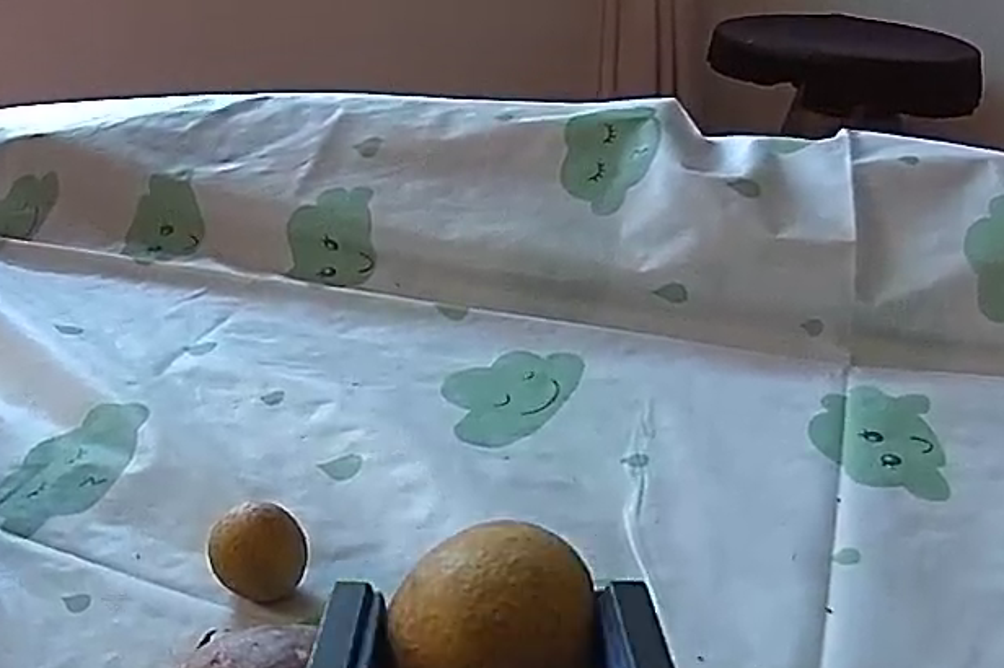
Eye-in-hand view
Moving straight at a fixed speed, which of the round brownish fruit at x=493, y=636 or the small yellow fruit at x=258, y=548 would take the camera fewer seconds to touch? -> The round brownish fruit
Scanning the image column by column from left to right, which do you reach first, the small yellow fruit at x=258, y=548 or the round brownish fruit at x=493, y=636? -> The small yellow fruit
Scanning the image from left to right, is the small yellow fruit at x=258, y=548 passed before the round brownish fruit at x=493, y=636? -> Yes
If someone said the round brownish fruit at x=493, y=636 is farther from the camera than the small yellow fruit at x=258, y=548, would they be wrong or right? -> Wrong
